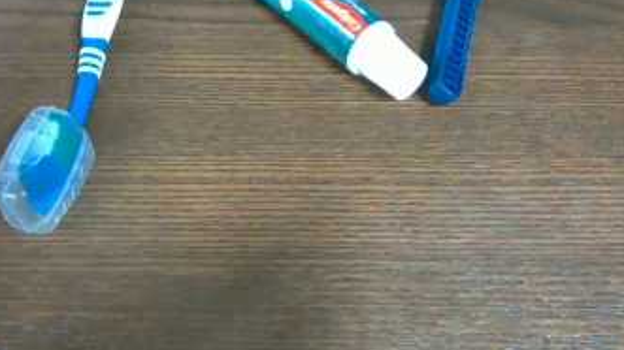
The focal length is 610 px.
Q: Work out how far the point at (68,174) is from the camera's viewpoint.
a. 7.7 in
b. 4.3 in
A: a. 7.7 in
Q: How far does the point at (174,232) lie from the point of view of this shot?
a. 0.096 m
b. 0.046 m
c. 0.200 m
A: c. 0.200 m
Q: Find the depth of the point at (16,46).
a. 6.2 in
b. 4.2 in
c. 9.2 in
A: c. 9.2 in
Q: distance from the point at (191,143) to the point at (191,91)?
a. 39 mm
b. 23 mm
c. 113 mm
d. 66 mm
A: b. 23 mm
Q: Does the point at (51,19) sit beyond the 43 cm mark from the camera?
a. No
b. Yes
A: a. No
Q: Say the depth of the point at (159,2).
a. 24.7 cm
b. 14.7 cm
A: a. 24.7 cm
